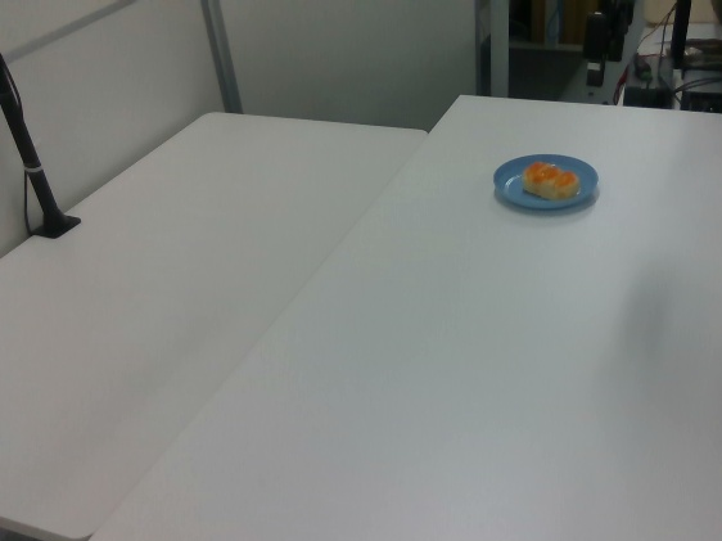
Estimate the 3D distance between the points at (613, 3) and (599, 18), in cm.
3.6
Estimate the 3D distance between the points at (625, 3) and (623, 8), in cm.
1.5
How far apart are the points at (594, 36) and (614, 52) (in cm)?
13.1
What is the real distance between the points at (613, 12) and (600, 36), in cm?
4.3
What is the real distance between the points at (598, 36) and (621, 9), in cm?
7.7
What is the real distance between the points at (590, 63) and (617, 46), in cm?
10.1
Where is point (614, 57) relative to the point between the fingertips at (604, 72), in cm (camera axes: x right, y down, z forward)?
2.1, -3.0, 2.5
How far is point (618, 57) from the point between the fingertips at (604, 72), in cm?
4.5
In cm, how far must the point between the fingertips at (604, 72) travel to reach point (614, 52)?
4.6
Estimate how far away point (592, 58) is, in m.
1.030
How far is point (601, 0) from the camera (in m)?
1.016
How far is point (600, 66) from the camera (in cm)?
105.4
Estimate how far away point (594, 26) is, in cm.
100.9
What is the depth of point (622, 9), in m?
1.055
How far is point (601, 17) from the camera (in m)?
1.001
